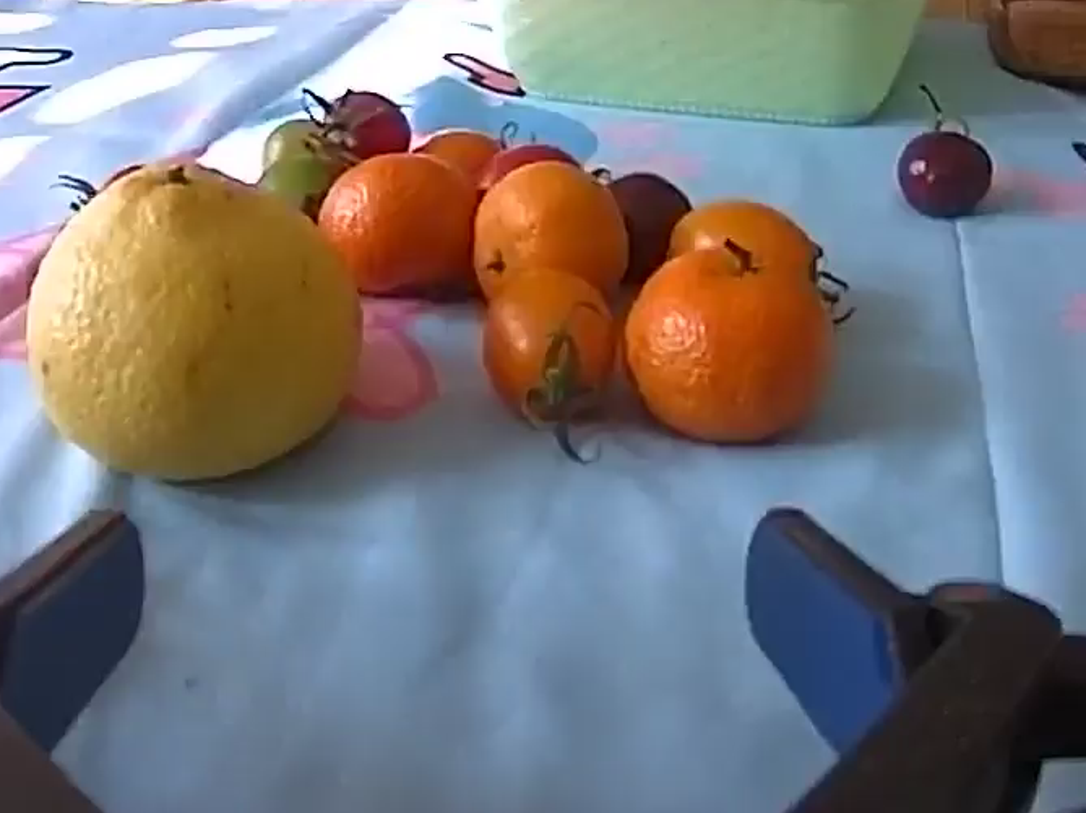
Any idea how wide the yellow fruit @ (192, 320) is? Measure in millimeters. About 65 millimeters.
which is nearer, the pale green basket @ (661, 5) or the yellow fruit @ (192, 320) The yellow fruit.
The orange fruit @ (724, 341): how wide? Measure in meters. About 0.040 meters.
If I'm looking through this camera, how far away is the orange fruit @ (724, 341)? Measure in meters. About 0.220 meters.
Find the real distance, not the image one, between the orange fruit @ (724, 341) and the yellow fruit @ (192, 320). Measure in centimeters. About 9.7 centimeters.
